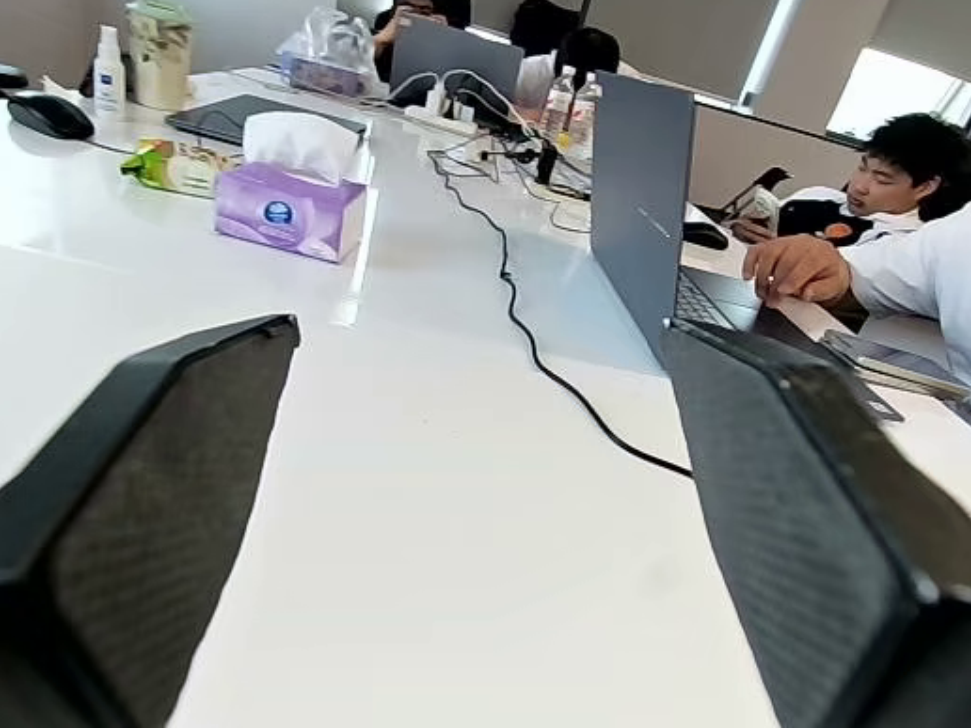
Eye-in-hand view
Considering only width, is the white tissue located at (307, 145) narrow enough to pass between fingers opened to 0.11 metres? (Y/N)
Y.
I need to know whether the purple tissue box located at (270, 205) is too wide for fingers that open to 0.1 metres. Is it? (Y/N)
N.
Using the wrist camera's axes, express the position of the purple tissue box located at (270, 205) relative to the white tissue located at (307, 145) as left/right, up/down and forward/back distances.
0.029 metres to the left / 0.062 metres down / 0.019 metres back.
